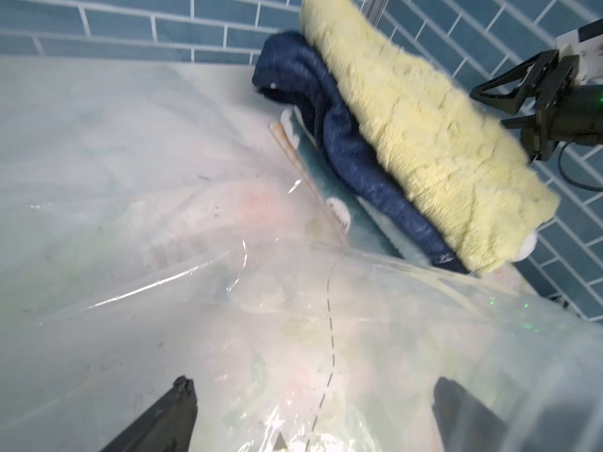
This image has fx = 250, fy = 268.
What is the current distance between the fingertips and the yellow blanket at x=456, y=162, in millimetres? Digits only.
261
What is the current distance between the fingertips and the dark blue blanket at x=290, y=64, in millimetres? Digits only.
308
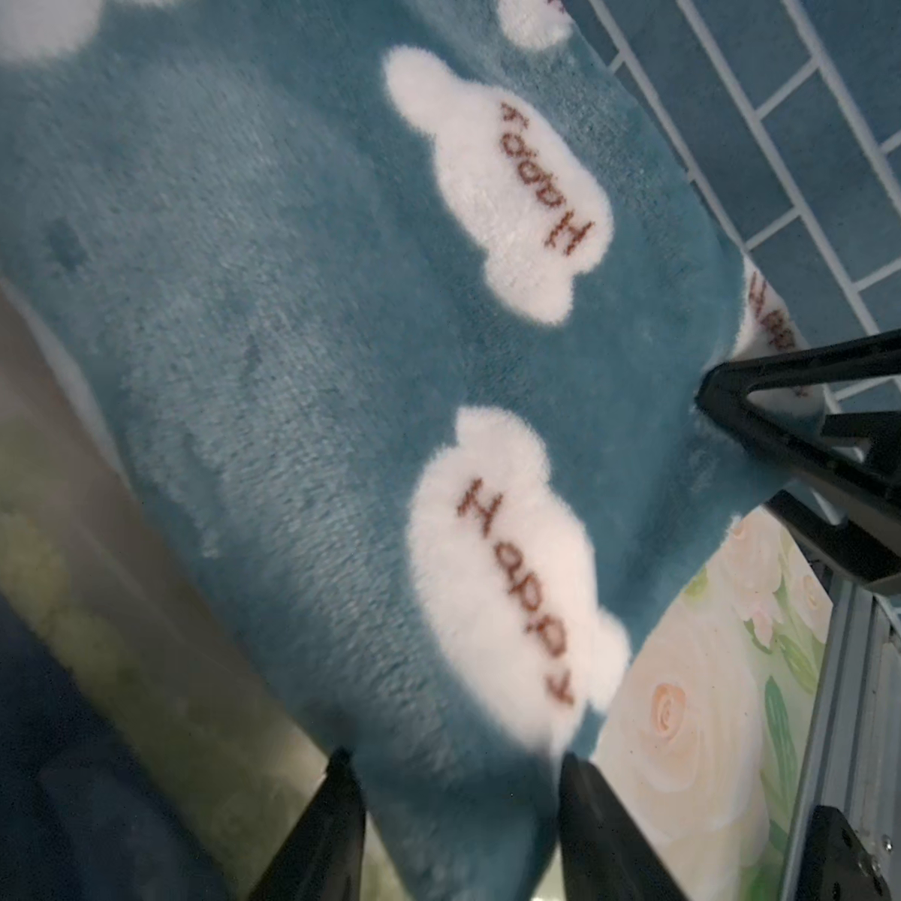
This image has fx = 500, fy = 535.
What is the current distance between the fingertips and the fleece at x=364, y=257, in millimetres? Digits only.
96
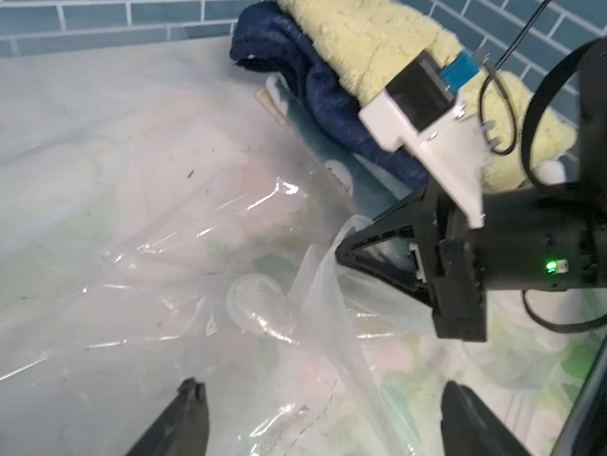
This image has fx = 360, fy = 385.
What is the current distance between the fingertips and the dark blue blanket at x=271, y=47, in millimetres? Digits only.
394
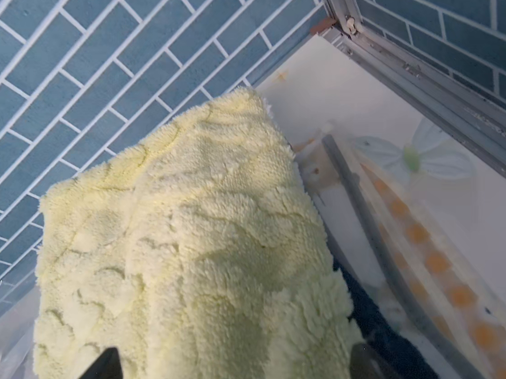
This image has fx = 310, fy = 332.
What is the current distance between the fingertips and the yellow blanket at x=185, y=272, in millimetres? Digits only.
76
